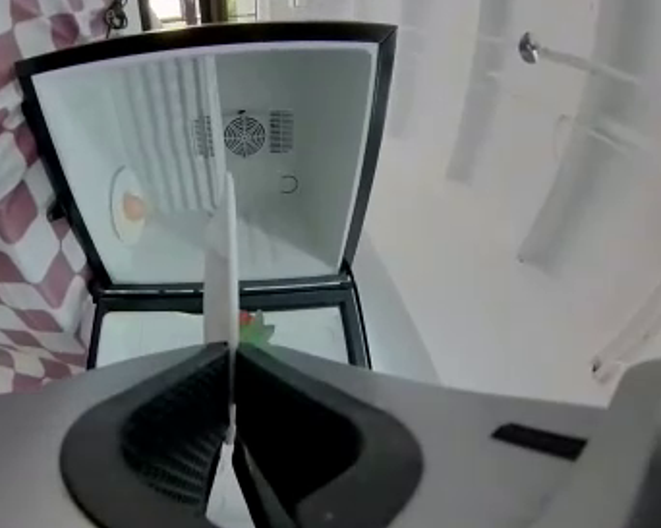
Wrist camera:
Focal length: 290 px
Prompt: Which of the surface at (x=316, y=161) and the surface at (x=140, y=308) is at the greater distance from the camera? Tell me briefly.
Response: I think the surface at (x=316, y=161).

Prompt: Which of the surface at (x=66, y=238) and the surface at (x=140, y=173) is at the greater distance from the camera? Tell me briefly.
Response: I think the surface at (x=140, y=173).

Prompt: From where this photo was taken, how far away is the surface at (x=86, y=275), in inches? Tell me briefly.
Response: Estimated at 15.4 in.

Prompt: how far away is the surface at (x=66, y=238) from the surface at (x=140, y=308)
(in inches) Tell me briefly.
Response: Somewhere around 6.6 in.

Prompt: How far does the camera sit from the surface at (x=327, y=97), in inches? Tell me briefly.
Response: I'd estimate 16.9 in.

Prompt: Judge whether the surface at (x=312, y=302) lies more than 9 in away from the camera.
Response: yes

